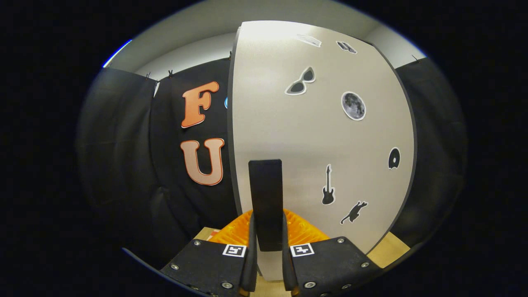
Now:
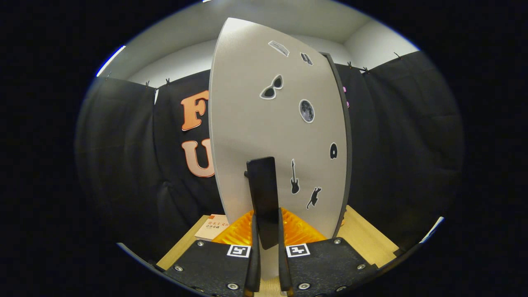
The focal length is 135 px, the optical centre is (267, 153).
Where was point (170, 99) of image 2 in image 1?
[171, 92]
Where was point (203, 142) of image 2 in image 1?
[206, 143]
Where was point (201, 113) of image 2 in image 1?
[205, 107]
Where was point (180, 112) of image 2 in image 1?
[181, 107]
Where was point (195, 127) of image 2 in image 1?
[197, 123]
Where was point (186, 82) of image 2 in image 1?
[191, 73]
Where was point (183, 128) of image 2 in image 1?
[183, 125]
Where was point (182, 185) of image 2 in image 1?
[180, 190]
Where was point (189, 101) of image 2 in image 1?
[192, 94]
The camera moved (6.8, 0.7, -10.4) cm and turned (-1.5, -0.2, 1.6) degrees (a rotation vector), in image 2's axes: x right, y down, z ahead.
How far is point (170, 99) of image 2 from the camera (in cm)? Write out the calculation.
Match in image 1: (171, 92)
Lens distortion: too large to triangulate
Depth ≈ 83.3 cm
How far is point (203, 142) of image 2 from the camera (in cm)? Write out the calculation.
Match in image 1: (206, 143)
Lens distortion: too large to triangulate
Depth ≈ 83.9 cm
